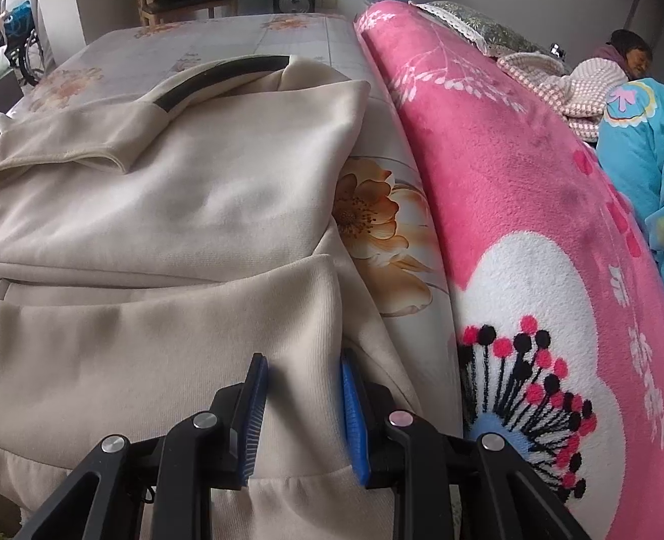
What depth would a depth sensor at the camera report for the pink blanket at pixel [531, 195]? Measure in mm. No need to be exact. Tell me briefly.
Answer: Somewhere near 185 millimetres.
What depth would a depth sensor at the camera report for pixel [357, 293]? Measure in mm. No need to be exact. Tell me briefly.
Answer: Somewhere near 132 millimetres.
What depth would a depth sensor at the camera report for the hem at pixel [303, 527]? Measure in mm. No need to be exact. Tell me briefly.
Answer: Somewhere near 84 millimetres.
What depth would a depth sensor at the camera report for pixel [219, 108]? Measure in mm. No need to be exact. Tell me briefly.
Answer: Somewhere near 201 millimetres.
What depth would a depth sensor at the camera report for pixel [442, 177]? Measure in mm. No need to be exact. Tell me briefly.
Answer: Somewhere near 215 millimetres.
